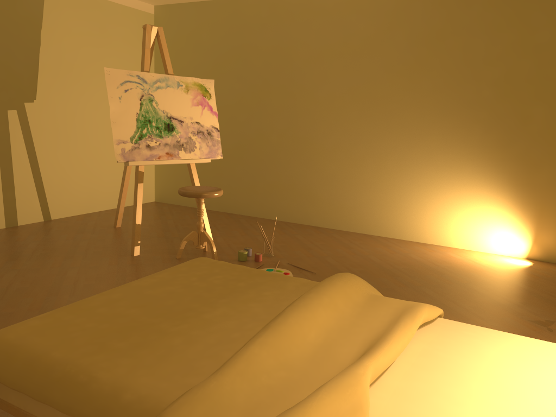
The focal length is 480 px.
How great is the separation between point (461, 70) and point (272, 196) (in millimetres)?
2301

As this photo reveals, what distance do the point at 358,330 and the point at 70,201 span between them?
431 cm

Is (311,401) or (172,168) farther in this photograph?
(172,168)

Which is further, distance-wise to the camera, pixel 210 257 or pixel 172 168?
pixel 172 168

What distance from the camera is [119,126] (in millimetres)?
3687

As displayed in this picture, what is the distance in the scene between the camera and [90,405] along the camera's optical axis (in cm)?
120

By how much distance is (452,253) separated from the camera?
169 inches

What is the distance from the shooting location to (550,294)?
3347mm

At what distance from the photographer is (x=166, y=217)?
5.30 metres

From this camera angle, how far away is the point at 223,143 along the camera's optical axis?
561 centimetres

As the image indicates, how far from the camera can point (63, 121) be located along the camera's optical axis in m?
4.92

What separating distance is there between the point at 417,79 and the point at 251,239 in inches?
84.3

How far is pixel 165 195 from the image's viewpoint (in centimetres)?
614

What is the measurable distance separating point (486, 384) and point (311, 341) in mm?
514

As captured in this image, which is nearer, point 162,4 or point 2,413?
point 2,413

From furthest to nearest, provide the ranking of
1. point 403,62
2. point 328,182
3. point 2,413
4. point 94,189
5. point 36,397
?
point 94,189, point 328,182, point 403,62, point 2,413, point 36,397

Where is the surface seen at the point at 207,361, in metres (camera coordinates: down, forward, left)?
(0.43, 1.36, 0.20)

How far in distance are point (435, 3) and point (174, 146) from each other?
2.65 metres

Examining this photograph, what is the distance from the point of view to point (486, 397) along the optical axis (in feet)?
4.31

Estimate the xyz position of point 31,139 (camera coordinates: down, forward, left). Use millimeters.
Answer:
(-661, 4633, 2369)

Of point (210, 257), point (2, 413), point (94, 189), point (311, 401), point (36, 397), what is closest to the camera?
point (311, 401)

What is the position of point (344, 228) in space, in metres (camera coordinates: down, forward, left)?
(0.21, 5.03, -0.69)

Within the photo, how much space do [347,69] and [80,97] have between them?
279 centimetres
